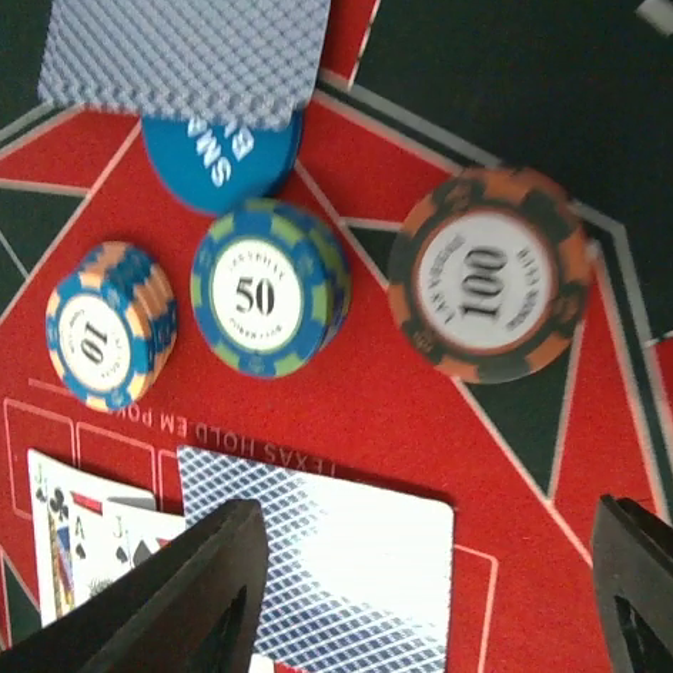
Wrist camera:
Query: How far off are the gripper fingertips from the blue marker disc at pixel (214,167)?
Result: Approx. 0.104 m.
